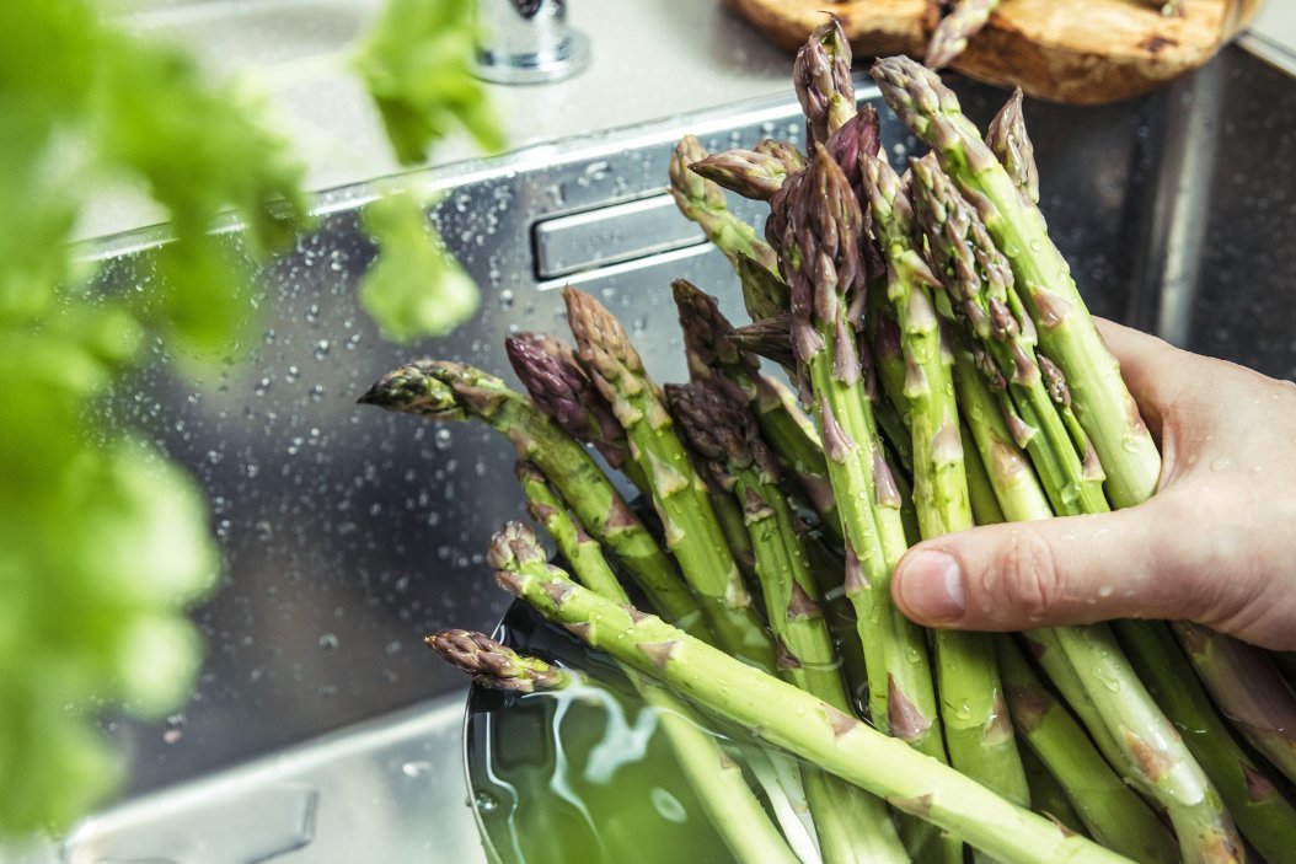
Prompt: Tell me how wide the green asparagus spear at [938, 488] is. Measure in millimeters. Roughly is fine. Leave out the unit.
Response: 12

